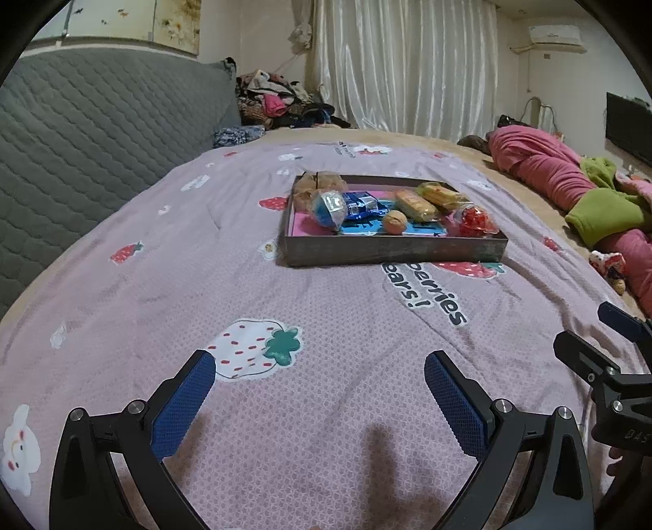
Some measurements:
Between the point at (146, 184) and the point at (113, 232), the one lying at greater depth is the point at (146, 184).
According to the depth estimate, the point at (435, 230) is 0.343 m from the camera.
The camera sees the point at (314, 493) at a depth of 0.099 m.
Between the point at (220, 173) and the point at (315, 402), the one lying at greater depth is the point at (220, 173).
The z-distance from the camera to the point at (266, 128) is 1.467 m.
